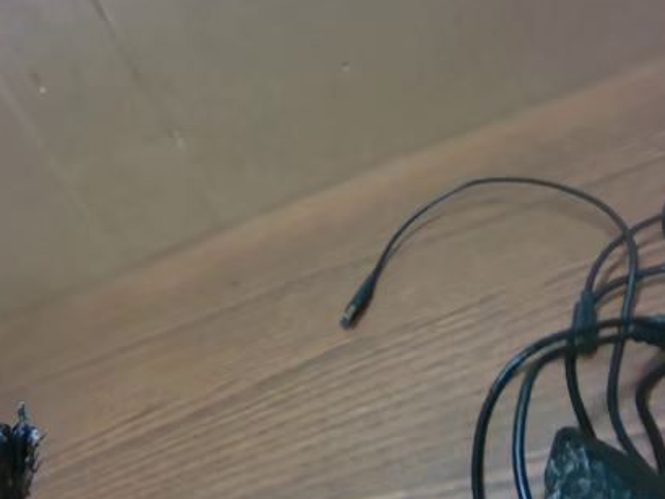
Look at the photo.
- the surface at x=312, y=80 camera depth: 0.533 m.
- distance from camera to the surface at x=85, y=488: 0.356 m.
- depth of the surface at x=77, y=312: 0.588 m.
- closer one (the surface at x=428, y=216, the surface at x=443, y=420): The surface at x=443, y=420.
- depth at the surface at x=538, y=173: 0.454 m.
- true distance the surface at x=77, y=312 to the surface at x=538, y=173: 0.505 m.
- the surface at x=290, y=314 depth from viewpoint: 0.428 m.
